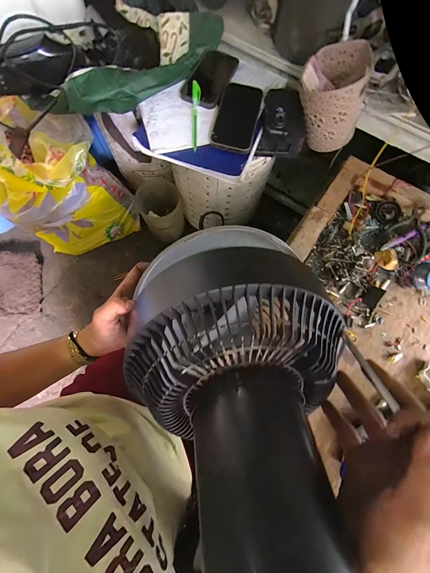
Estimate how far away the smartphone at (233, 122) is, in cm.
46.3
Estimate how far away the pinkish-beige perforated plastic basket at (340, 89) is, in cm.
47.9
